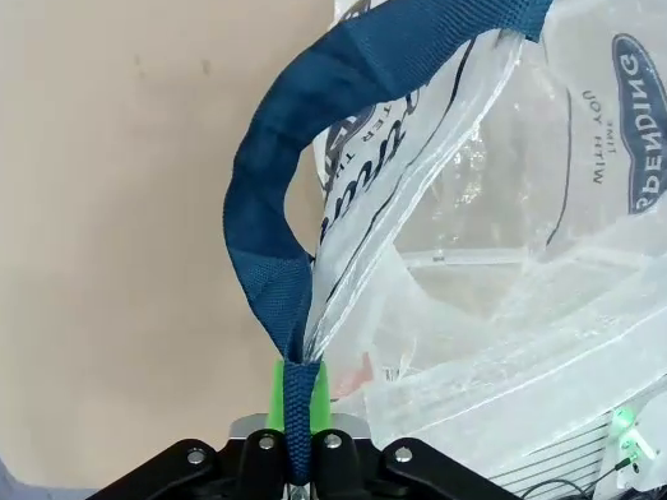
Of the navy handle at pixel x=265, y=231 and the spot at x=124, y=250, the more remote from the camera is the spot at x=124, y=250.
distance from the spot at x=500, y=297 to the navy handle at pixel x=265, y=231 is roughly 0.320 metres
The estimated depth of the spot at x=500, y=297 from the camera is 0.399 metres.
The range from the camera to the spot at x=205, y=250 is 0.380 metres.
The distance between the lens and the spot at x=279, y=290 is 0.132 metres.
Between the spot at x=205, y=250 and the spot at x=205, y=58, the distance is 0.160 metres.
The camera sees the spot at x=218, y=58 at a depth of 0.340 metres.
